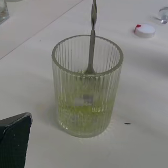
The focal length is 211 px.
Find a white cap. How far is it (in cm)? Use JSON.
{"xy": [144, 29], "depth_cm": 40.2}
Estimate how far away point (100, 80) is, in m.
0.198
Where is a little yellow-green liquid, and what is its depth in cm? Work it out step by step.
Pixel: (84, 112)
Edge pixels: (58, 113), (109, 117)
Size in pixels = √((109 − 58)² + (117 − 113)²) = 51 px
Real size ≈ 5.9 cm
Distance = focal length × real size / size in pixels = 211 × 5.9 / 51 = 24.4 cm
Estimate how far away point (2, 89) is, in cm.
29.4
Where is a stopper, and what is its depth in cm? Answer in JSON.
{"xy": [164, 12], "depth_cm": 44.1}
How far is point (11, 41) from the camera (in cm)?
38.1
